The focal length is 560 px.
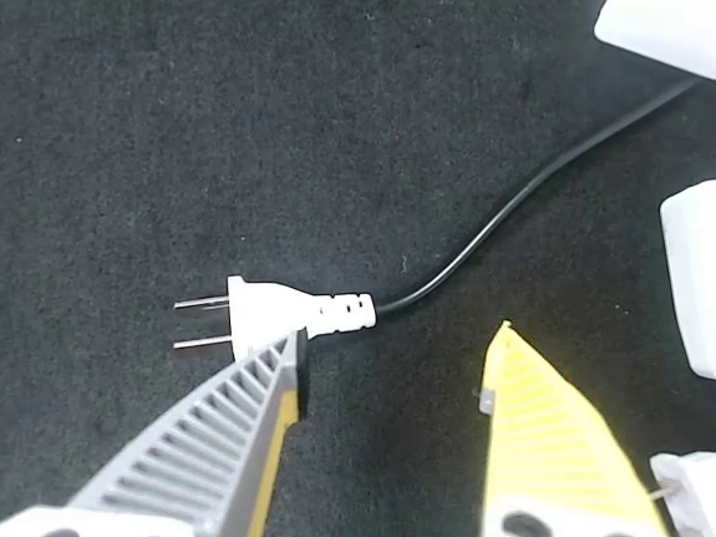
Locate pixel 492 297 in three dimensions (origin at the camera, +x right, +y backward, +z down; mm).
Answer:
(37, -159, 8)

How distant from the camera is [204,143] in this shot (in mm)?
165

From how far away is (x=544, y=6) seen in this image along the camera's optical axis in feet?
0.556

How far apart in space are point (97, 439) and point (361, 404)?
7.4 centimetres

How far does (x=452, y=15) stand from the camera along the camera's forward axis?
169 millimetres

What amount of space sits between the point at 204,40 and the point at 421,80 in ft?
0.218

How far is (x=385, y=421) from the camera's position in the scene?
0.156 m

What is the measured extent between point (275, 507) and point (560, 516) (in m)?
0.093

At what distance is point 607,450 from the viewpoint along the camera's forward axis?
0.307 ft

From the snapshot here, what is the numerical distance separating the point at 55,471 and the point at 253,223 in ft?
0.288

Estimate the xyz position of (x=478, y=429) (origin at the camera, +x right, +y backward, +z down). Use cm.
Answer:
(3.2, -15.5, 4.3)

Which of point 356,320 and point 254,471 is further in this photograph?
point 356,320

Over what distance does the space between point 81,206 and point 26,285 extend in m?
0.028

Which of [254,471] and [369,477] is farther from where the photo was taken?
[369,477]

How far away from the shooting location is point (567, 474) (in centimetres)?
9.1

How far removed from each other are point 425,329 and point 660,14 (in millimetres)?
105

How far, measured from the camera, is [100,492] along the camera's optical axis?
7.8 centimetres

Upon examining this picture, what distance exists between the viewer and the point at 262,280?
6.31 inches

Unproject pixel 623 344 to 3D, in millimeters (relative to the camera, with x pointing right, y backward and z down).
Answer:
(72, -158, 20)

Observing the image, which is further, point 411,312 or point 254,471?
point 411,312

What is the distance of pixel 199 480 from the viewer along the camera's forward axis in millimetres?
83
